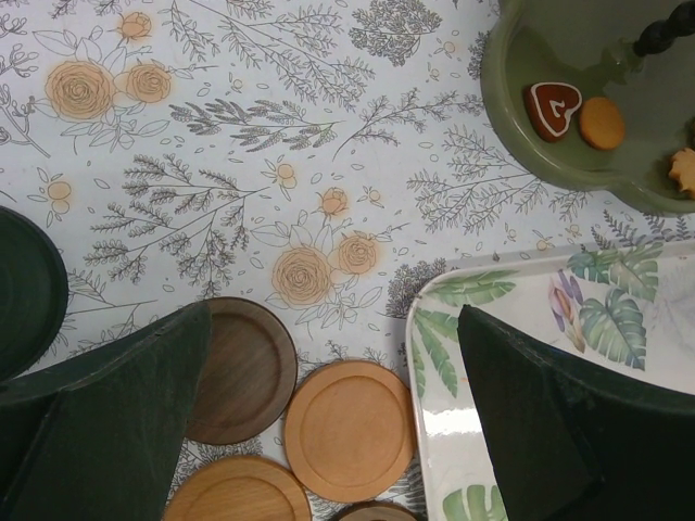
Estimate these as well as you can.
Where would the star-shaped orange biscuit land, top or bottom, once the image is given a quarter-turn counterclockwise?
Top.
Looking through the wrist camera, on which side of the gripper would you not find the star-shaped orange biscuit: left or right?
Left.
